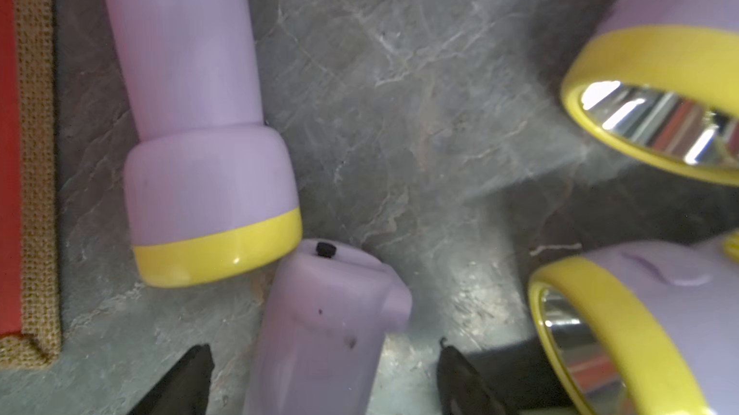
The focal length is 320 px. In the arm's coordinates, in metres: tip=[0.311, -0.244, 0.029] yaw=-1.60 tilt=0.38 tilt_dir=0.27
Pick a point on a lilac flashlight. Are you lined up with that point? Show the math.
Lilac flashlight: at (315, 356)
Where the gripper would land: (324, 356)
Error right in the picture ≈ -0.001 m
Error up in the picture ≈ 0.007 m
Picture right, in the arm's axes = (cos(yaw), sin(yaw)) = (cos(-1.60), sin(-1.60)) = (-0.029, -1.000)
Picture up, in the arm's axes = (-sin(yaw), cos(yaw)) = (1.000, -0.029)
Move = error right × picture right + error up × picture up = -0.001 × (-0.029, -1.000) + 0.007 × (1.000, -0.029) = (0.007, 0.001) m
Target = tip + move = (0.311, -0.244) + (0.007, 0.001) = (0.318, -0.243) m
Length of the move = √(0.007² + 0.001²) = 0.007 m
Lined up (within 0.02 m)? 0.007 < 0.02, so yes
